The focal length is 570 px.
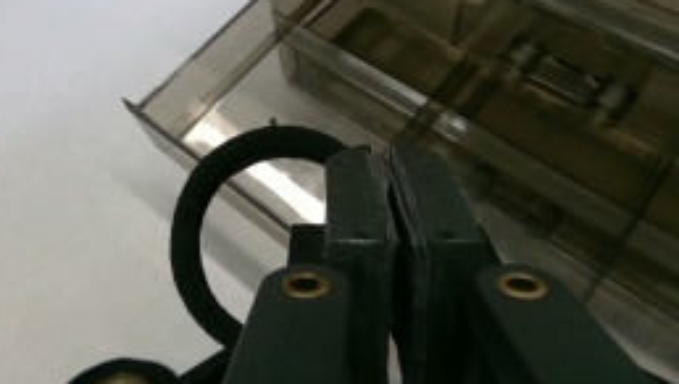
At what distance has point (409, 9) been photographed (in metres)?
0.177

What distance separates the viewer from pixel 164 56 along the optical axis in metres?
0.279

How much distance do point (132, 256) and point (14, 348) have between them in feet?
0.171

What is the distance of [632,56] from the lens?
0.449ft

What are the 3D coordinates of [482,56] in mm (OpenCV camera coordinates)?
(43, -40, 168)

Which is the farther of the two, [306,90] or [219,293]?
[306,90]

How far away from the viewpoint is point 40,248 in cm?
23.1

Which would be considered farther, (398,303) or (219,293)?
(219,293)

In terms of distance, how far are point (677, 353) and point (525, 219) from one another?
0.065 m

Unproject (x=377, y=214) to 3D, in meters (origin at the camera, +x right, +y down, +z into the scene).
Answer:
(0.005, 0.003, 0.082)

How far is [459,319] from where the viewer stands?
77 millimetres

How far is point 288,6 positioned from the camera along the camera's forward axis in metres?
0.217

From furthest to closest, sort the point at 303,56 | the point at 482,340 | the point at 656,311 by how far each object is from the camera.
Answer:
1. the point at 303,56
2. the point at 656,311
3. the point at 482,340

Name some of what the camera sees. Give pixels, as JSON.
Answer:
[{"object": "black ring", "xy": [209, 222]}]

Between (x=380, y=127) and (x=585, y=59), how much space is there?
111 millimetres

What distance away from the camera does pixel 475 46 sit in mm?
168

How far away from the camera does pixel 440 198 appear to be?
86 mm

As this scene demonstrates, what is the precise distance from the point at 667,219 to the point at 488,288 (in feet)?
0.595
